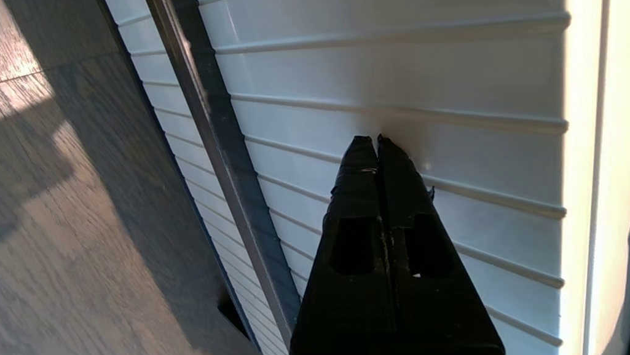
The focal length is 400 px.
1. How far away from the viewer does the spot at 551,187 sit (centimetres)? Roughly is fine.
9
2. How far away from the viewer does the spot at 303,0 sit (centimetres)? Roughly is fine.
13
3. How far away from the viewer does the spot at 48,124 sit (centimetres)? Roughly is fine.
38
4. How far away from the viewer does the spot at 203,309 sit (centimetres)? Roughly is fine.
52
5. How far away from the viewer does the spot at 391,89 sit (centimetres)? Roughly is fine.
11
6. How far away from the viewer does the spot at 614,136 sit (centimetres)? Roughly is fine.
10
